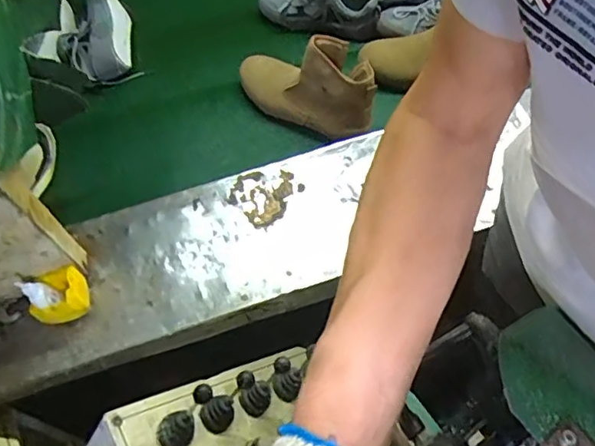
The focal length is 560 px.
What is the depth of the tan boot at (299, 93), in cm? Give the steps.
Edge pixels: (241, 86), (377, 86)
Actual size ≈ 24.6 cm
Size in pixels = 377 − 241 = 136 px
Depth = focal length × actual size / size in pixels = 560 × 24.6 / 136 = 101.3 cm
